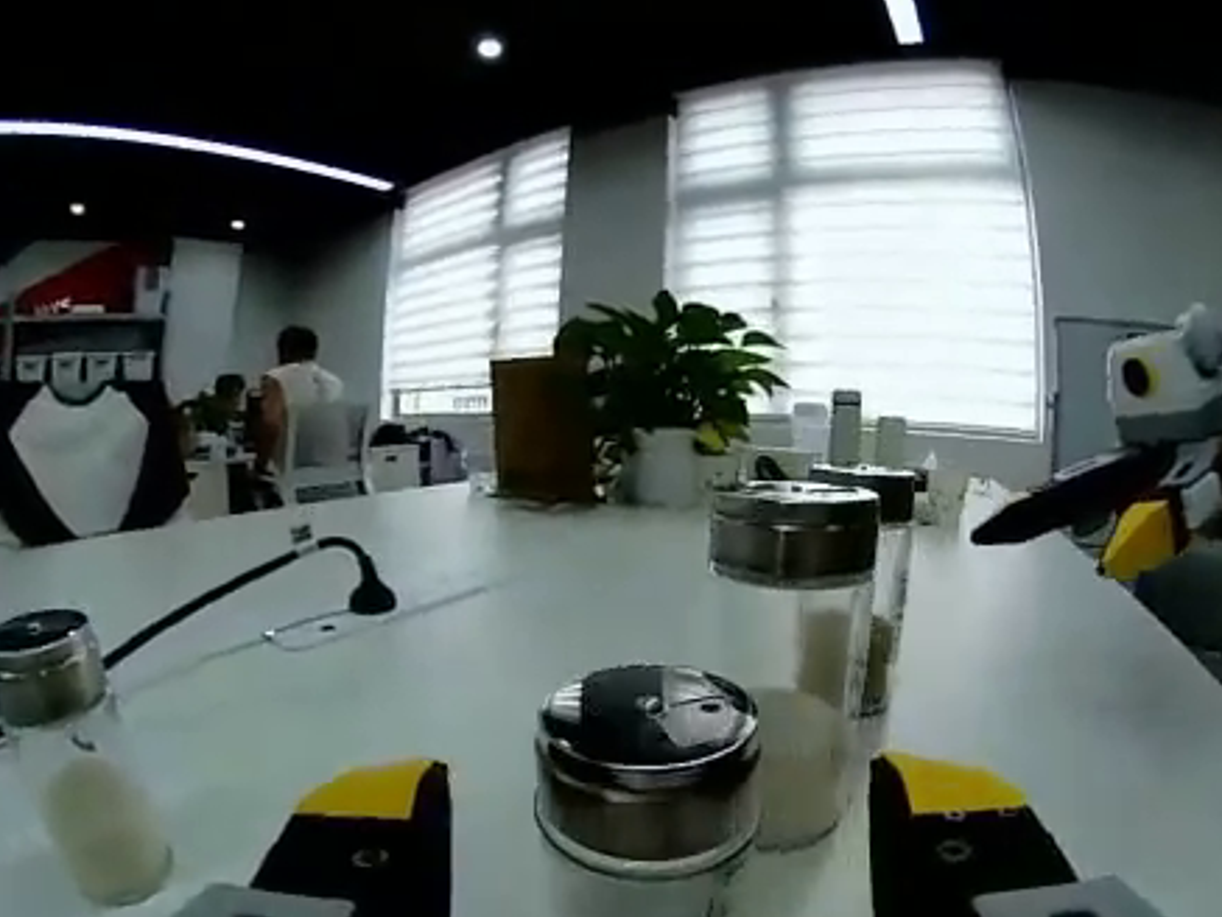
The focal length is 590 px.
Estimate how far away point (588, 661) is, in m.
0.338
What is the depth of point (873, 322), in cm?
231.5
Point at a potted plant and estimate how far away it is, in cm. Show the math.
Location: (680, 373)
Edges: (595, 420), (770, 362)
Apparent span = sqrt((770 - 595)^2 + (420 - 362)^2) = 184 px
Physical span: about 30.3 cm
Distance from the camera = focal length * physical span / apparent span = 590 * 30.3 / 184 = 97.2 cm
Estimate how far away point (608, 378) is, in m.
0.939
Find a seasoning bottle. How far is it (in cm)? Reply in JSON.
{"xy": [641, 745], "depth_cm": 9.5}
